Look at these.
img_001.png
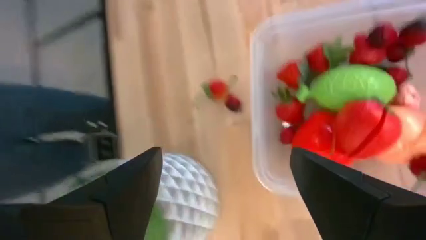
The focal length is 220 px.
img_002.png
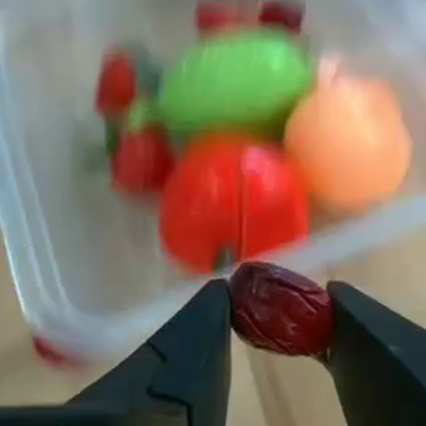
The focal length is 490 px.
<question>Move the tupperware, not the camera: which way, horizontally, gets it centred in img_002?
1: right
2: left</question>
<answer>1</answer>
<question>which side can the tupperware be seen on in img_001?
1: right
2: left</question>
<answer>1</answer>
